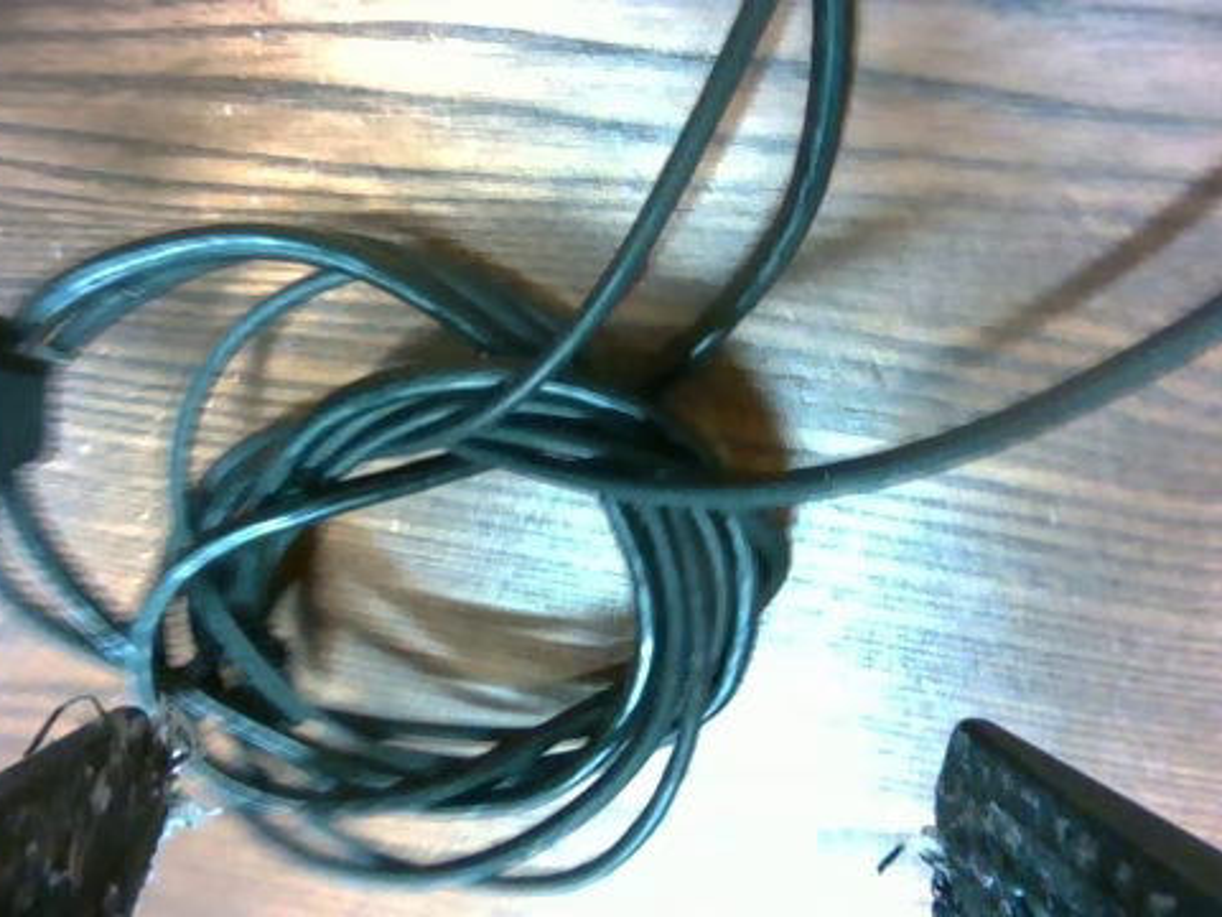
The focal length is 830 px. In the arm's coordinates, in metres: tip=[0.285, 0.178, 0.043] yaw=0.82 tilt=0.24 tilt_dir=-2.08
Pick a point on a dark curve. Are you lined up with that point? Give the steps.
Dark curve: pixel (525, 416)
Going straight down, the gripper lands at: (628, 547)
Error right in the picture ≈ -0.017 m
Error up in the picture ≈ 0.020 m
Picture right, in the arm's axes = (cos(yaw), sin(yaw)) = (cos(0.82), sin(0.82)) = (0.682, 0.731)
Picture up, in the arm's axes = (-sin(yaw), cos(yaw)) = (-0.731, 0.682)
Move = error right × picture right + error up × picture up = -0.017 × (0.682, 0.731) + 0.020 × (-0.731, 0.682) = (-0.026, 0.001) m
Target = tip + move = (0.285, 0.178) + (-0.026, 0.001) = (0.259, 0.179) m
Distance to move = √((-0.026)² + 0.001²) = 0.026 m
Lined up (within 0.02 m)? 0.026 ≥ 0.02, so no
